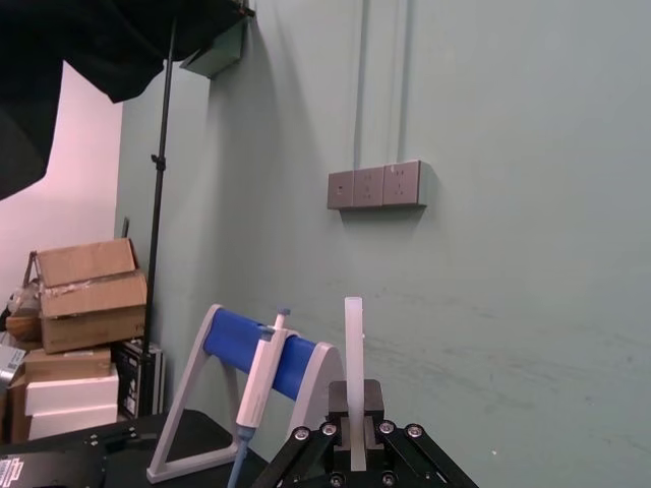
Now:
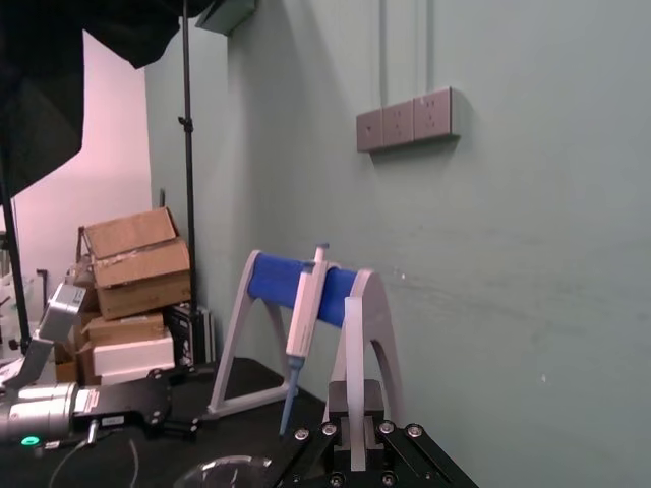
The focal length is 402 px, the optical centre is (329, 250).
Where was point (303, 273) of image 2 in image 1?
[261, 341]
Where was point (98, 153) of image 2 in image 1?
[63, 175]
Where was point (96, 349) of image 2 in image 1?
[30, 385]
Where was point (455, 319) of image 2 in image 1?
[411, 385]
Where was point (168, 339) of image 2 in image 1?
[114, 377]
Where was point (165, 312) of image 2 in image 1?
[114, 348]
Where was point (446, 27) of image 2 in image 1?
[418, 104]
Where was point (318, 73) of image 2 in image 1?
[296, 128]
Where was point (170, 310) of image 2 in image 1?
[120, 346]
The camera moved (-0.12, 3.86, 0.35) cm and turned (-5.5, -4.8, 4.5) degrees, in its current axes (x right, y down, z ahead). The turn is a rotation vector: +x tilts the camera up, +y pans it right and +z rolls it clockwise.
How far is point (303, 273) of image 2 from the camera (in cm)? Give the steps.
Same point in image 1: (261, 341)
Lens distortion: small
Without the rotation = (261, 341) rotated by (5.5, 4.8, -4.5) degrees = (302, 304)
Shift in y = 304 - 273 = 31 px
Pixels from centre = 304 - 250 = 54 px
Depth = (focal length * move down - pixels from centre * move ahead) / shift = (402 * 3.86 - 54 * 0.35) / 31 = (1551.72 - 18.9) / 31 = 1532.82 / 31 = 49.4 cm
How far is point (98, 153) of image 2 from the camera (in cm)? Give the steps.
Same point in image 1: (63, 175)
Lens distortion: small
Without the rotation = (63, 175) rotated by (5.5, 4.8, -4.5) degrees = (98, 159)
Shift in y = 159 - 153 = 6 px, too small to triangulate
Depth by eye ~ 226.0 cm
